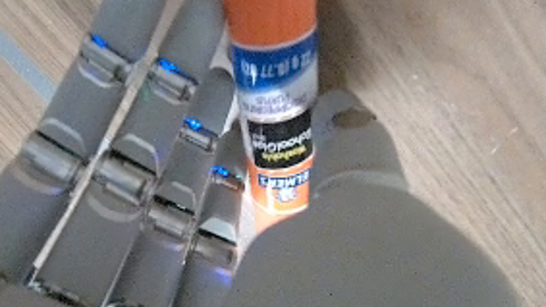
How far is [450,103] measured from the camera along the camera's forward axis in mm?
145

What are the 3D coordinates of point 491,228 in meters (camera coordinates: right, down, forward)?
(0.076, 0.026, 0.164)

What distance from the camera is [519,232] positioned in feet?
0.527

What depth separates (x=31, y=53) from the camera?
21.2cm

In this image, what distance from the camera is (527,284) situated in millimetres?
172

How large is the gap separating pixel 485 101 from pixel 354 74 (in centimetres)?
3.9

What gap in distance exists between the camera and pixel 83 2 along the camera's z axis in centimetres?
18.0

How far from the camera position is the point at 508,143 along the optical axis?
145 mm

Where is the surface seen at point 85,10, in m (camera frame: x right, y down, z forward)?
(-0.081, -0.056, 0.182)

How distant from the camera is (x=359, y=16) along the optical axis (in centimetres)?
14.1

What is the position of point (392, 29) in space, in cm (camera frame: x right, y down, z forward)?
(3.4, -3.2, 13.9)

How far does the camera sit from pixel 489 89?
13.8 cm

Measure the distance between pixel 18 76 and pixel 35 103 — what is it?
0.63 inches

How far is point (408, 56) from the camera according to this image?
142 mm
